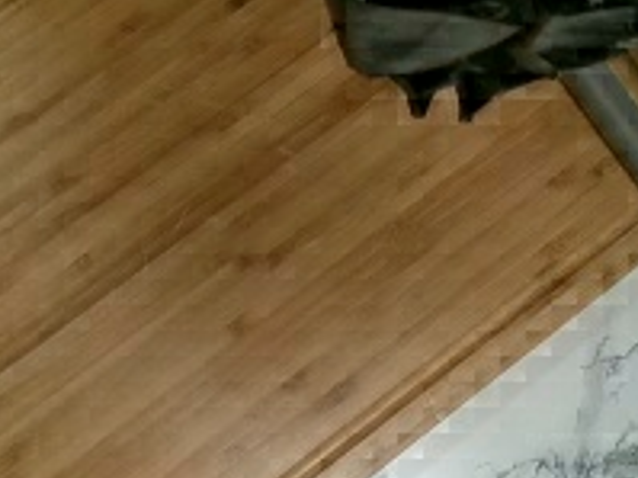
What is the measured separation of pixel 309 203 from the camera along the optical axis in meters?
0.454

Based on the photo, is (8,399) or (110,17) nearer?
(8,399)

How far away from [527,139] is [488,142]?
18 mm

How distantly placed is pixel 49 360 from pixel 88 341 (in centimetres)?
1.9

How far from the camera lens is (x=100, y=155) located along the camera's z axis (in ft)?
1.493

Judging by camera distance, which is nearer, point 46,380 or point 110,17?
point 46,380

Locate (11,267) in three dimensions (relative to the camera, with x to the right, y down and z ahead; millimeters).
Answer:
(-139, 13, 442)

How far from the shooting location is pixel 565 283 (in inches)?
17.66

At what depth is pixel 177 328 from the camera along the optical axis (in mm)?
440

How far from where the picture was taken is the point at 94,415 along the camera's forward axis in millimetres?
431

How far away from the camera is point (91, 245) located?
44.6 centimetres

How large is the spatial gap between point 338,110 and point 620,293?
0.513ft

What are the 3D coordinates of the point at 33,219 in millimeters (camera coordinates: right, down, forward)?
(-130, -9, 447)

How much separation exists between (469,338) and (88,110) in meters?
0.204

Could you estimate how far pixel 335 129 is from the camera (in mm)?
462

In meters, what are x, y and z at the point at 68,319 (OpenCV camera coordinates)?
(-0.112, 0.036, 0.439)

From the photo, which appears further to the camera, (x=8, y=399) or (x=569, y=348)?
(x=569, y=348)

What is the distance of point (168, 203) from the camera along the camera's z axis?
0.452 m

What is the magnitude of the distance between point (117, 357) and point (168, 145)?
10.1 centimetres

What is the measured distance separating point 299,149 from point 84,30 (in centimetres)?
11.7

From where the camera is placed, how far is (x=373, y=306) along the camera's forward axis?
445 millimetres
